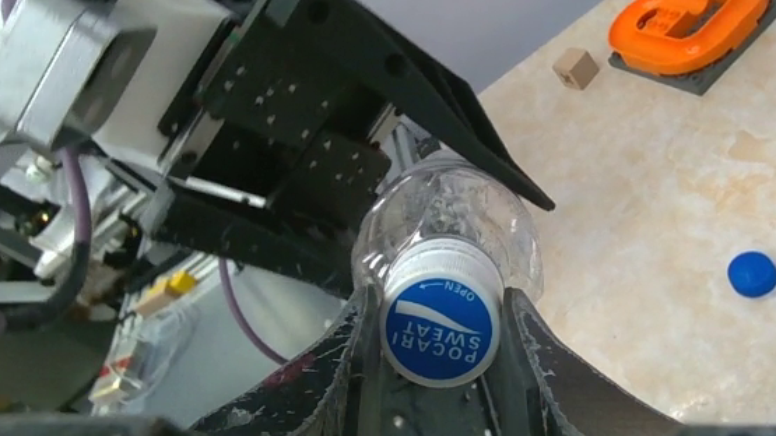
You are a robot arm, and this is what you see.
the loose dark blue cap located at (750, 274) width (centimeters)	3.0
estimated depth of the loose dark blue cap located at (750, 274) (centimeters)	40.1
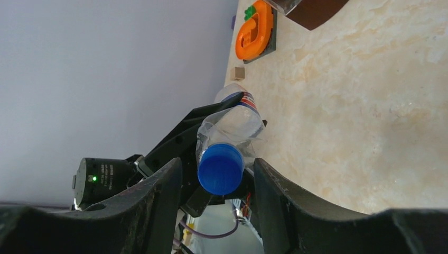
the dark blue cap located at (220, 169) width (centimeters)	3.0
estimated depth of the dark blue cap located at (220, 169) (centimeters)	14.8
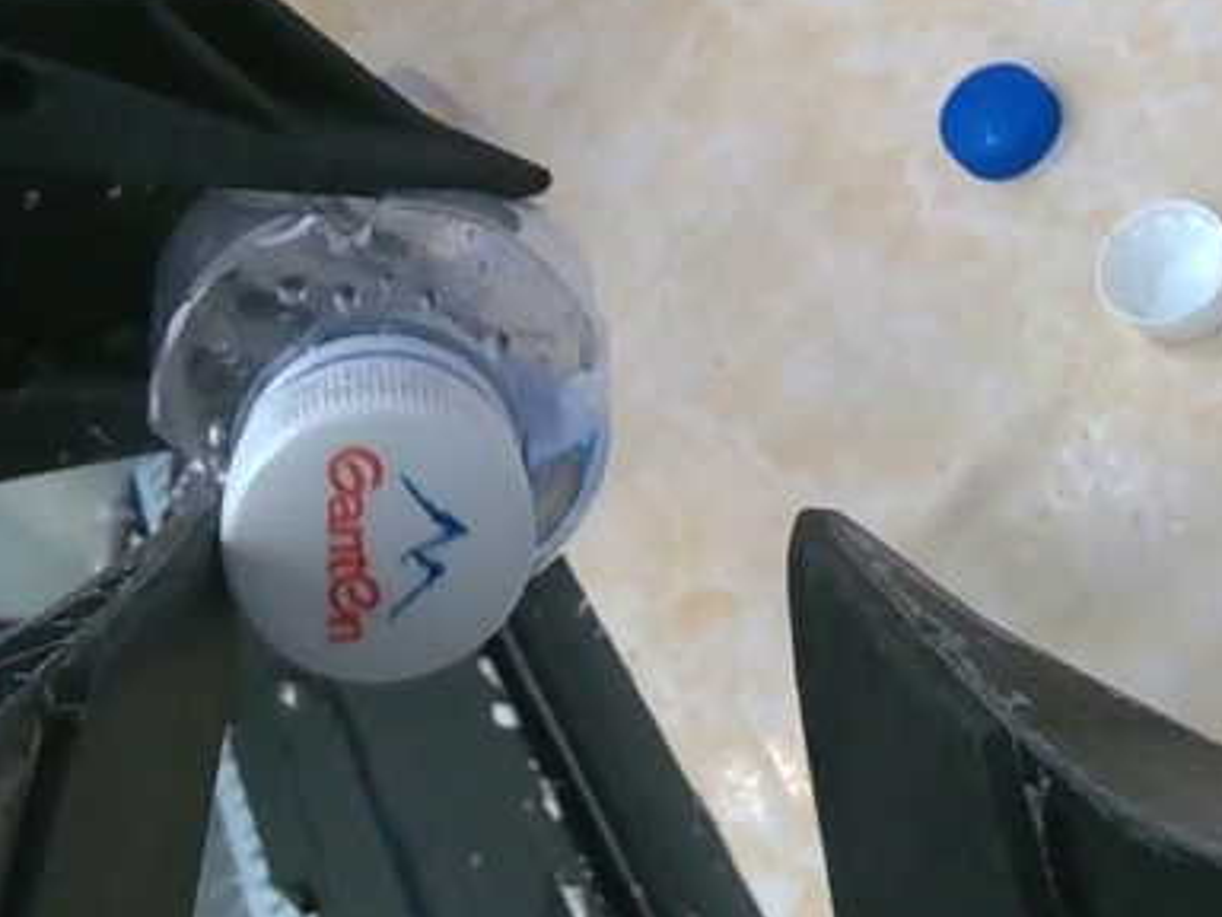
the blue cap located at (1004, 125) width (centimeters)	3.0
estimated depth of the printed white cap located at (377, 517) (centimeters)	13.6
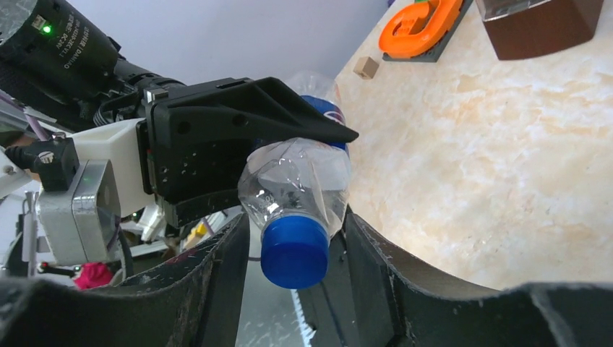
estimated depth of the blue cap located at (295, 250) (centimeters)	13.0
